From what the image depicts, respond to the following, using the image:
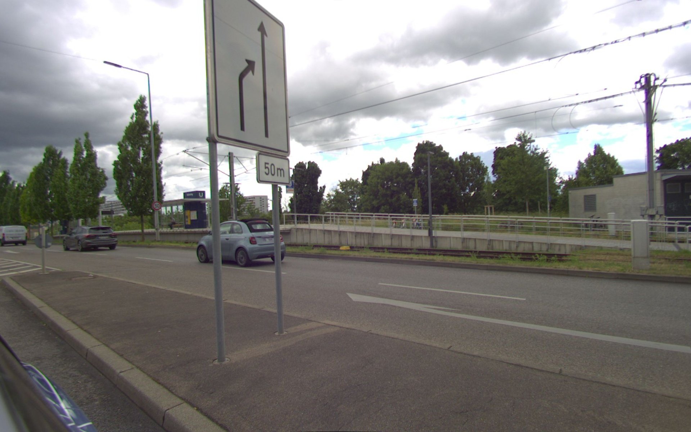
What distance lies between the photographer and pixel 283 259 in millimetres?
11229

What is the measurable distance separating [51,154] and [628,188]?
53510 millimetres

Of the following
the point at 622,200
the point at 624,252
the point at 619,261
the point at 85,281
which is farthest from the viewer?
the point at 622,200

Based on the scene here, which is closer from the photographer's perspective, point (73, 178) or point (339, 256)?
point (339, 256)

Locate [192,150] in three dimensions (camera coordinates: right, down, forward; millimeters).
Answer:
(-11108, -4726, 27023)

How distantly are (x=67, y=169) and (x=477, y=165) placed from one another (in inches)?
1821

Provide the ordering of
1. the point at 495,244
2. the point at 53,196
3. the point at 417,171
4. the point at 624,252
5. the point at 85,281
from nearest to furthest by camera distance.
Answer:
the point at 85,281 < the point at 624,252 < the point at 495,244 < the point at 53,196 < the point at 417,171

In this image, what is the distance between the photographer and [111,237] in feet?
66.0

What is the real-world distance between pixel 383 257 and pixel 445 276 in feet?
11.1

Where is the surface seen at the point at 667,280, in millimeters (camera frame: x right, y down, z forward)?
(6956, 1358, 7641)

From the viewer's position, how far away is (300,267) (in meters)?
11.3

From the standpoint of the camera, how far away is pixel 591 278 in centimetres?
818

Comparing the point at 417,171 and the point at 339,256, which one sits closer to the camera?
the point at 339,256

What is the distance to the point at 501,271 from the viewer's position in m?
9.57

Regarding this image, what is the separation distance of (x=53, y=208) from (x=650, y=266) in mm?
43941

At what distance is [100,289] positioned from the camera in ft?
24.0

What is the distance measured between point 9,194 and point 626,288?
71974 mm

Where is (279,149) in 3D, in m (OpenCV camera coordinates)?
(-0.71, -0.74, 4.23)

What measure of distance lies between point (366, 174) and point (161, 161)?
2935 cm

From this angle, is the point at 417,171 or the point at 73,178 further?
the point at 417,171

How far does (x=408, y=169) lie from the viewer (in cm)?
4507

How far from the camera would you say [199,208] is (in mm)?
34354

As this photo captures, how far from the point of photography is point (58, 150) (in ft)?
130
